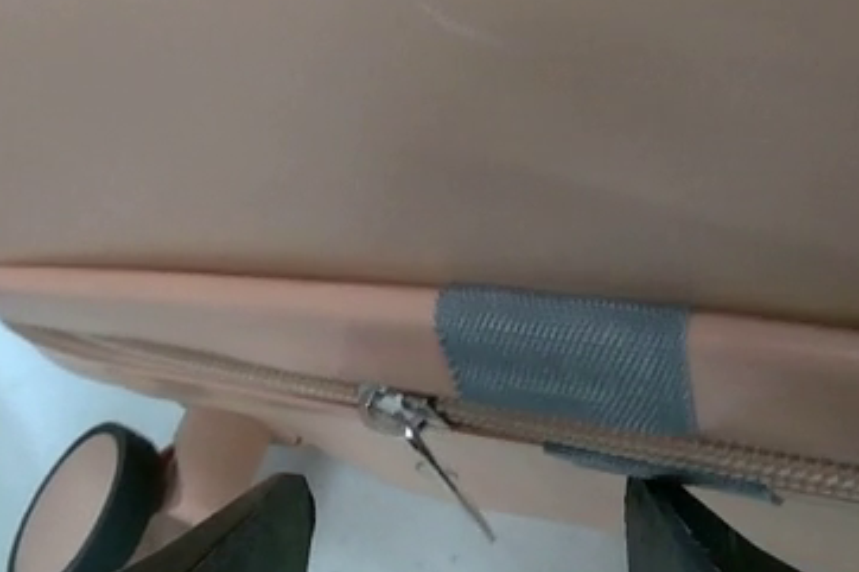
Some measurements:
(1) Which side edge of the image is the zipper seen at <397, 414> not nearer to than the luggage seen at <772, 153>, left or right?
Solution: right
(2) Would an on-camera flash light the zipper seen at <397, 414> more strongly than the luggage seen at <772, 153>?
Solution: no
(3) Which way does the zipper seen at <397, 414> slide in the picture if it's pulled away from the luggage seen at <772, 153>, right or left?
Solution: left
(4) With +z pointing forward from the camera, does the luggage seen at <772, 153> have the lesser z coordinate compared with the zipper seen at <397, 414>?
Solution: yes
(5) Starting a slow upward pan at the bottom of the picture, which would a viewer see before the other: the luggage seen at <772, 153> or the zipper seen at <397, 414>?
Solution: the zipper
